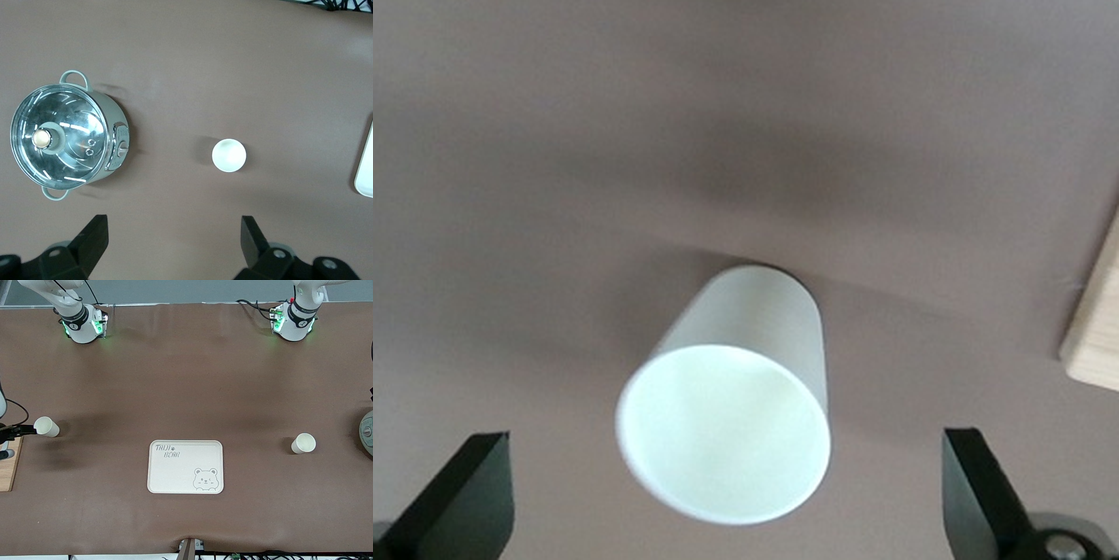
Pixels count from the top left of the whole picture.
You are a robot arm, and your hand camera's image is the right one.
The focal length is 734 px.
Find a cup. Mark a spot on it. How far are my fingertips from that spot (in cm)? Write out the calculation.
Where the fingertips would meet: pixel (728, 442), depth ≈ 16.4 cm
Cup: pixel (724, 466), depth ≈ 28.0 cm
Ahead = object depth - fingertip depth = 28.0 - 16.4 = 11.6 cm
Right of the fingertips ≈ -0.9 cm
Down from the fingertips ≈ 5.2 cm
Distance = sqrt(ahead^2 + right^2 + down^2) = sqrt(11.6^2 + (-0.9)^2 + 5.2^2) = 12.7 cm
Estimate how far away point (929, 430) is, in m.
0.33
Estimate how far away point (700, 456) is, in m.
0.28
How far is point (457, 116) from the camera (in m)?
0.31
